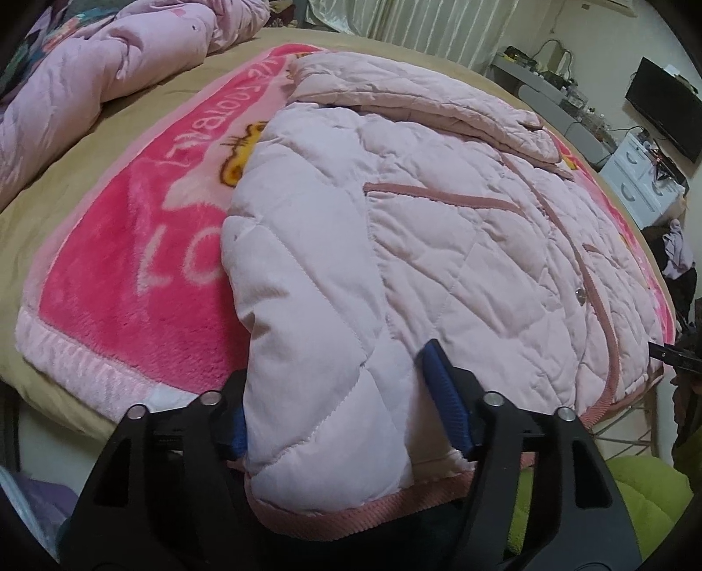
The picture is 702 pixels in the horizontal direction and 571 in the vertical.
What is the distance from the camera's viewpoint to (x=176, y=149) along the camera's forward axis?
0.230 metres

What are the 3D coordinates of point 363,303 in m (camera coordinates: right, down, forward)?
(0.006, 0.010, 0.115)

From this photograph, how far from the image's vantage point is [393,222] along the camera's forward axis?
155 mm

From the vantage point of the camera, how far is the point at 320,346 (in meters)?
0.090

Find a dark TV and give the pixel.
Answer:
(662, 114)

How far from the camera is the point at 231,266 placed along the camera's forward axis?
0.114 m

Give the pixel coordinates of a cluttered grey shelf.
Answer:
[548, 101]

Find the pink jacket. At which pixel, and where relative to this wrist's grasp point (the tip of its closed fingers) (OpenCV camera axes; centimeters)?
(438, 229), offset (5.5, -6.6, 2.9)

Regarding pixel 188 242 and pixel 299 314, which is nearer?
pixel 299 314

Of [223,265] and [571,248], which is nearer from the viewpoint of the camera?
[223,265]

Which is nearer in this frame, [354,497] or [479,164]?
[354,497]

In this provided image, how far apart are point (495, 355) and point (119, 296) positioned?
8.82 inches

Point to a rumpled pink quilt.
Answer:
(88,66)

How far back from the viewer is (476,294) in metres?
0.139

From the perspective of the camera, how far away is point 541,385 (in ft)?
0.388

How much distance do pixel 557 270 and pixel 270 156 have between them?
236mm

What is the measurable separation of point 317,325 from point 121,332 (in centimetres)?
12.9

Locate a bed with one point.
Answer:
(66, 188)

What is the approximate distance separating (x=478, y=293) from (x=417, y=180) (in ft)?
0.317

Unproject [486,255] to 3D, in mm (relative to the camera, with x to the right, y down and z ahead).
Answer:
(86, -15, 156)

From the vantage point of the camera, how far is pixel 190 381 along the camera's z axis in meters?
0.113

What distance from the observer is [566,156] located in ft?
1.822
